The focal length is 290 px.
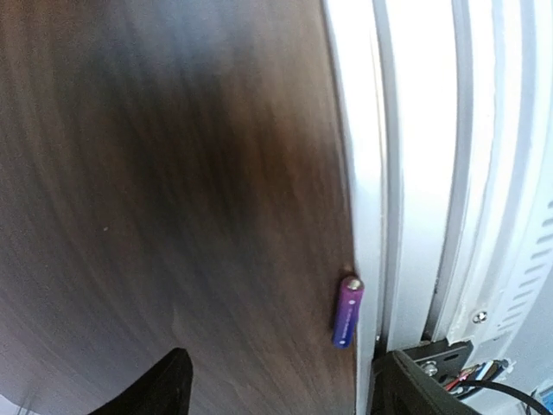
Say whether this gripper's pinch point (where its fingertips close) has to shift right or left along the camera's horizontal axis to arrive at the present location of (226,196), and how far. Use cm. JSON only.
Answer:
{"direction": "left", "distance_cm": 2.1}

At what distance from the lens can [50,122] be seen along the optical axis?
0.082m

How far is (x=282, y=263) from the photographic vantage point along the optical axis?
4.71 inches

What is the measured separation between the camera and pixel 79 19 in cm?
6.5

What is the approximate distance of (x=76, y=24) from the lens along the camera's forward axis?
0.065m

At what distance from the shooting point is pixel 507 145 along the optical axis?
0.090 metres

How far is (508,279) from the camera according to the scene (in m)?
0.131

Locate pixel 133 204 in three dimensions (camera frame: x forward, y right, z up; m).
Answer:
(0.103, -0.058, 0.005)

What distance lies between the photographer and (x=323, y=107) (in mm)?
87

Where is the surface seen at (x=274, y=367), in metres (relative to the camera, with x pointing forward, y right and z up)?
(0.167, -0.006, -0.096)

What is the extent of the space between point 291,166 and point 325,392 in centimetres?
17.8

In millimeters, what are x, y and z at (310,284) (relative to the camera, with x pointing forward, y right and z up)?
(126, 12, -30)

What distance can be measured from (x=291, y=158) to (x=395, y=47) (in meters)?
0.050

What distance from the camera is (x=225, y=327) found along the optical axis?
5.62 inches

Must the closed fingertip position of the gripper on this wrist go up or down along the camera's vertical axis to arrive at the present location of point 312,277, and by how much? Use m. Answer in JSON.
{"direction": "up", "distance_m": 0.027}

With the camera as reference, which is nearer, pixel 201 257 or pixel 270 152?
pixel 270 152

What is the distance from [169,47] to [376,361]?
7.44 inches

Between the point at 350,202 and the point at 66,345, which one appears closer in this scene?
the point at 350,202

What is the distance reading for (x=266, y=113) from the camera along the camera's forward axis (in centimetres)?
8.7

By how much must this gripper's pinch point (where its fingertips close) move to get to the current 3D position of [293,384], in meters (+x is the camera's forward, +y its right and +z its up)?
(0.088, 0.006, -0.065)

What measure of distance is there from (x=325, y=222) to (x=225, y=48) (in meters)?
0.070

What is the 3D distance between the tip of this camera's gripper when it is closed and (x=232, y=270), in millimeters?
47

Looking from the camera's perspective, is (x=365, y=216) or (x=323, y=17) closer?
(x=323, y=17)

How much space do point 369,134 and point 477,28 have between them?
5.6 cm

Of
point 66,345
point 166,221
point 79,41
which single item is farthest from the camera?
point 66,345

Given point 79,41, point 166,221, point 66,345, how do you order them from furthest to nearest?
point 66,345, point 166,221, point 79,41

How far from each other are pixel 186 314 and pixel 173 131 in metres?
0.092
